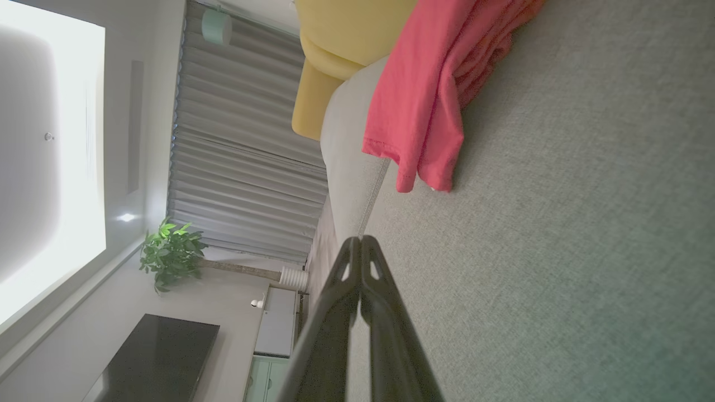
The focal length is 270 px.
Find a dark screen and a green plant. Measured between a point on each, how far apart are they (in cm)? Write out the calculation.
Dark screen: pixel (156, 363), depth ≈ 226.7 cm
Green plant: pixel (170, 254), depth ≈ 311.7 cm
Gap in the image plane ≈ 94.1 cm
Depth gap = 311.7 - 226.7 = 85.0 cm
Distance = √(gap in the image plane² + depth gap²) = √(94.1² + 85.0²) = 126.8 cm
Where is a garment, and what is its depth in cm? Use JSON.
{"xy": [430, 95], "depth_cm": 19.4}
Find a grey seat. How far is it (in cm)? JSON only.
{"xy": [558, 251], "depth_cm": 12.9}
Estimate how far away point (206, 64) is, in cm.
315.2
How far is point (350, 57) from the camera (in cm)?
131.6
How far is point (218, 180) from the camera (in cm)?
372.3
